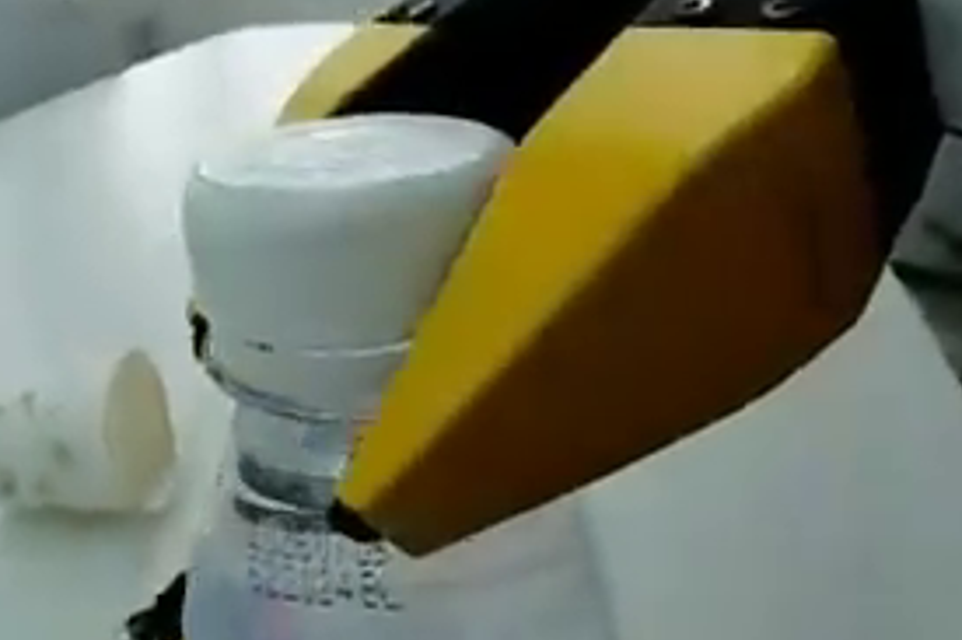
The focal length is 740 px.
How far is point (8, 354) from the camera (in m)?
0.422
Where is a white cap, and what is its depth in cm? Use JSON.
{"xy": [330, 225], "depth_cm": 5.6}
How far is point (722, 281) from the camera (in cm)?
5.1
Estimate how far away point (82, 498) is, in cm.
29.1
